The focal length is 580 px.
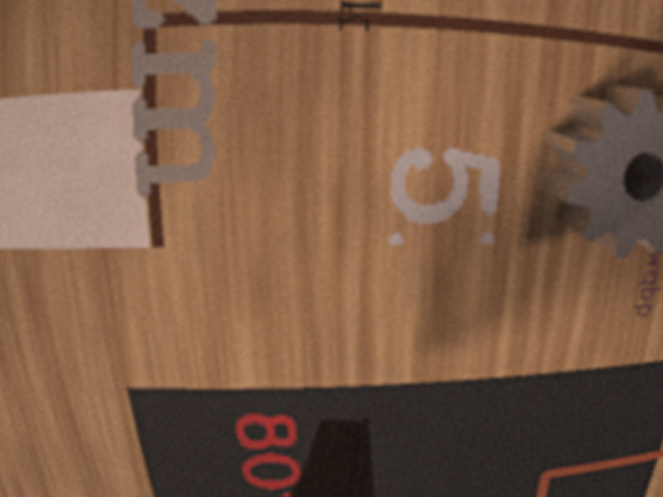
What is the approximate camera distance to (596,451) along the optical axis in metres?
0.125

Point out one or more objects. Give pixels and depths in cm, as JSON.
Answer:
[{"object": "gear", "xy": [646, 178], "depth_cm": 9.6}]

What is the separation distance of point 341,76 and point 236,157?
0.023 meters

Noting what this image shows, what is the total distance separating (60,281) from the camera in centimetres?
10.6

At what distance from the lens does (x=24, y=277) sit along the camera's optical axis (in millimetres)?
105

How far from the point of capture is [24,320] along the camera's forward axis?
0.108 meters

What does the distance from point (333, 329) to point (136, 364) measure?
41mm

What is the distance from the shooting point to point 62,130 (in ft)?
0.317

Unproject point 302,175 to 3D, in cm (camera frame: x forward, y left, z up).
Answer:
(10.1, 0.5, 1.3)

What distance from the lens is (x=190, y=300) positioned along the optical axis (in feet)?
0.354

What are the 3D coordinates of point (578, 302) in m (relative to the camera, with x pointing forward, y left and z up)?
(0.111, -0.050, -0.011)

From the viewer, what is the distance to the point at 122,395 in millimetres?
114

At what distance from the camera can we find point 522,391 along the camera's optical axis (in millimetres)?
118
